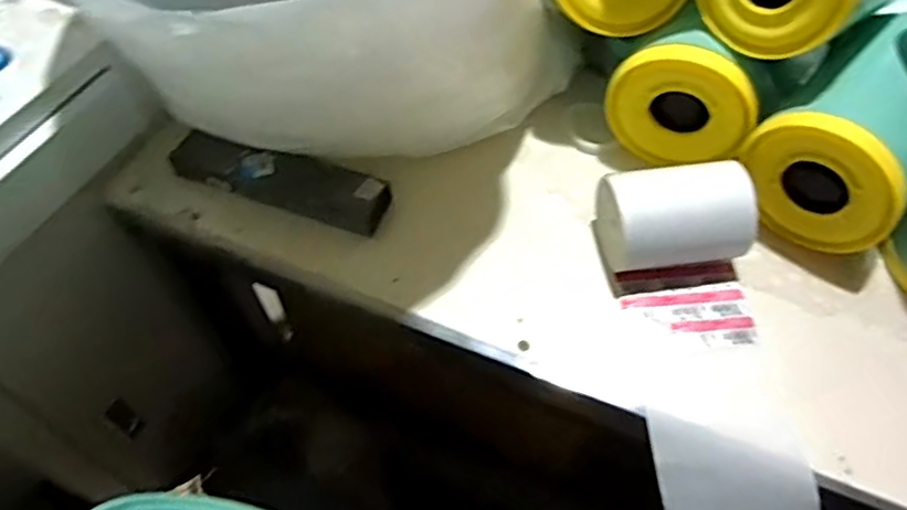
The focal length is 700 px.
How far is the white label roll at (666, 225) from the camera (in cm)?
59.0
